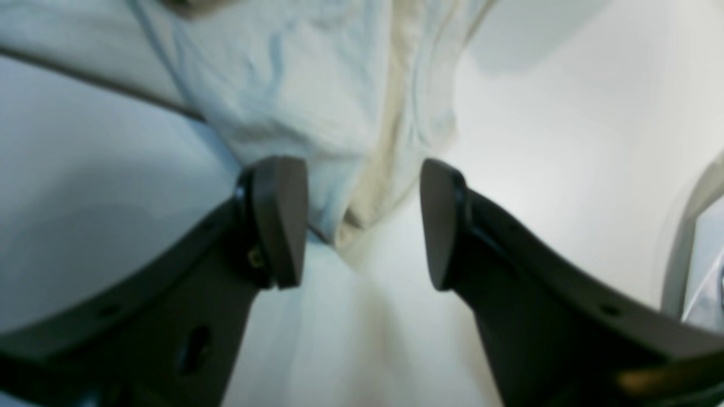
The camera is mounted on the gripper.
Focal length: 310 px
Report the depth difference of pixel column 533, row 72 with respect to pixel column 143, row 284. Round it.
6 in.
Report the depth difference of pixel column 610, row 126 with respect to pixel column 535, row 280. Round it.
7 in.
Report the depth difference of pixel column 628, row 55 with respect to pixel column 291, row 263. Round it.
6 in.
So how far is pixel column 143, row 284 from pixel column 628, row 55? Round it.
13 in.
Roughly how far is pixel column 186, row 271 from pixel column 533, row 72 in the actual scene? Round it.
10 in.
